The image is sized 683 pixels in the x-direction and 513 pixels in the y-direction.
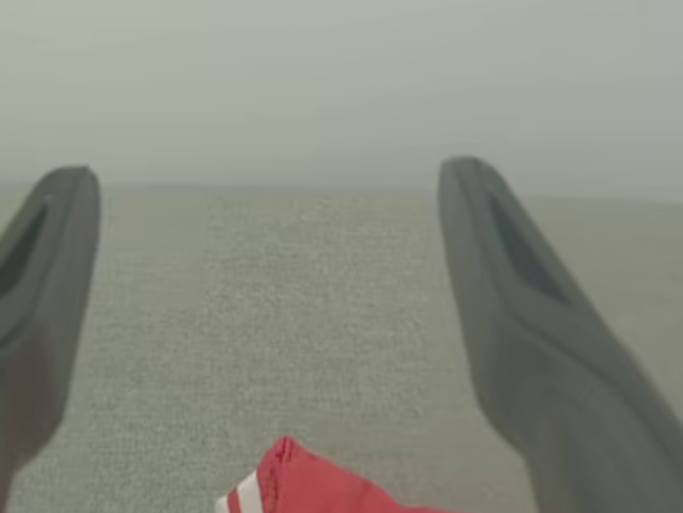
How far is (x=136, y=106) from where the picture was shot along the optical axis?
2.196 feet

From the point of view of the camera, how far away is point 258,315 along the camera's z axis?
0.405m

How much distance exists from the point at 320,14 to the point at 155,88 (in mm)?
142

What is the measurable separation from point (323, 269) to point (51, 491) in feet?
0.590

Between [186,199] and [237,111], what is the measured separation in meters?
0.196

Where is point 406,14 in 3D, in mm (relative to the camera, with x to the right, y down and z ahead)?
(50, -187, 652)

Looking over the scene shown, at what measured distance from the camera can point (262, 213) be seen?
496 mm

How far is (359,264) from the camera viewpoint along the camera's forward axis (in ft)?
1.488

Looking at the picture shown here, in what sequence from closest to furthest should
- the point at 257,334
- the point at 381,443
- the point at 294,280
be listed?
the point at 381,443 < the point at 257,334 < the point at 294,280

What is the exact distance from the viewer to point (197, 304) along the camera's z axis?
1.341 ft

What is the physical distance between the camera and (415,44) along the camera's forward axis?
667mm

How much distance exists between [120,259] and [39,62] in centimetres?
27.8

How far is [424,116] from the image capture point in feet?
2.311

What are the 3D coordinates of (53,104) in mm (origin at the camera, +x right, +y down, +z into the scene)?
(-227, -119, 660)

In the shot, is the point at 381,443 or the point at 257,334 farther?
the point at 257,334

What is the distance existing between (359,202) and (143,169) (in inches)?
10.02

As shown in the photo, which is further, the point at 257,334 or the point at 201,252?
the point at 201,252

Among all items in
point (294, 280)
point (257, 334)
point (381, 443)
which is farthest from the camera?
point (294, 280)

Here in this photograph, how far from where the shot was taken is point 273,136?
698 mm

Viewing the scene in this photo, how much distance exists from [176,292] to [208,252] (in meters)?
0.041

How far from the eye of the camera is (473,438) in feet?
1.156

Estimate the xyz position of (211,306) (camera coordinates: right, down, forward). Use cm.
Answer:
(-6.1, 2.2, 41.0)
